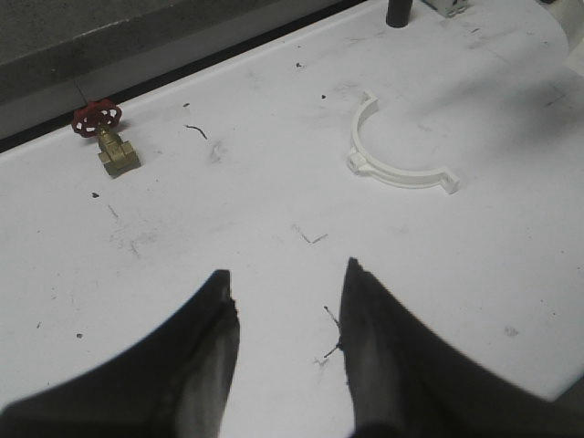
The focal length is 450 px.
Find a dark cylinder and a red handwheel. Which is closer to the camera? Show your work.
Dark cylinder: pixel (400, 18), depth ≈ 58.2 cm
Red handwheel: pixel (98, 113), depth ≈ 46.4 cm
Comparison: 46.4 < 58.2
Closer to the camera: red handwheel
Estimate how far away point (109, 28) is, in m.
0.455
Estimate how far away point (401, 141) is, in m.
0.479
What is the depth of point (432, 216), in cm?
42.4
